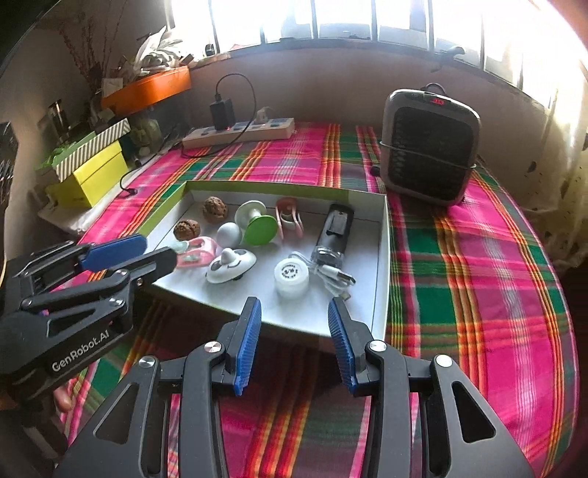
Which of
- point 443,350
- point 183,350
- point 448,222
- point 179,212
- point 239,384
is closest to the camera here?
point 239,384

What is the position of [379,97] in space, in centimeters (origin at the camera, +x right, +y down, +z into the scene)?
(20.3, -34.9, 41.6)

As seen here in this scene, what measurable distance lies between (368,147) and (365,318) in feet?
1.064

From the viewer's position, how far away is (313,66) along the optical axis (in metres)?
0.404

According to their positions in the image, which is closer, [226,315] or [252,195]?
[226,315]

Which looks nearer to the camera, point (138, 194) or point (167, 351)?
point (167, 351)

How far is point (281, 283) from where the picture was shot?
16.5cm

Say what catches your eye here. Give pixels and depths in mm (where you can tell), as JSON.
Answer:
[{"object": "white smiley disc", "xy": [230, 267], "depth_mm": 173}, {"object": "grey heater", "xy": [428, 147], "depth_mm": 195}, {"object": "orange tray", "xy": [147, 90], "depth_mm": 358}, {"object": "USB cable", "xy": [333, 274]}, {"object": "round white reel", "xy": [292, 276], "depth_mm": 169}]

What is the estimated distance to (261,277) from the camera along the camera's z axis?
0.631 feet

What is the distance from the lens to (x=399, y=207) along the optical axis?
0.243 metres

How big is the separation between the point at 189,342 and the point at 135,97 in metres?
0.570

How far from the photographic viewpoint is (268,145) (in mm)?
395

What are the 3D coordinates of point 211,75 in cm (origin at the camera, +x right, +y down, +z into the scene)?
(-22.2, -47.1, 46.2)

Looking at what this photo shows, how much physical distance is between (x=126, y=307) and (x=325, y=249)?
0.146 metres

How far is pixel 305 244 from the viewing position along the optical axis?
0.698ft

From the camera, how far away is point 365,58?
1.174ft

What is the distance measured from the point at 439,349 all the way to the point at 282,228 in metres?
0.172

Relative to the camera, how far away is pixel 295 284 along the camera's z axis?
6.43 inches
